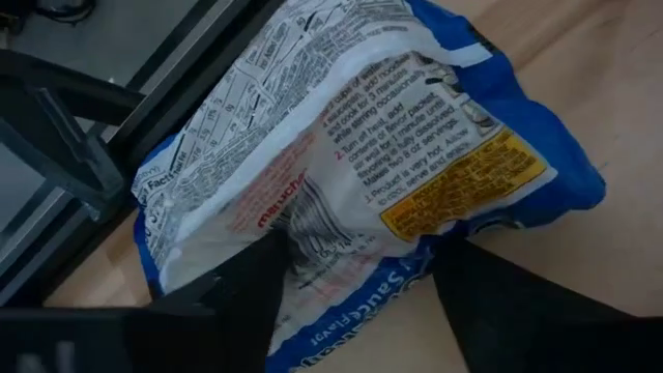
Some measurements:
Q1. From the camera, how far is point (276,292)?
A1. 0.091 meters.

Q2. Is point (369,327) less than 0.08 meters away from where the picture was taken? Answer yes or no.
A2. No.

Q3. distance camera point (567,259)
A3. 0.091 meters.

Q4. please estimate depth for point (586,199)
A4. 0.072 meters.

Q5. Distance between point (333,230) and point (586,199) please
A5. 0.057 meters.

Q6. what is distance between point (567,259) and point (514,91)
A6. 0.050 meters.

Q7. Check: point (333,230) nearer than 0.05 meters to camera? Answer yes or no.
A7. No.

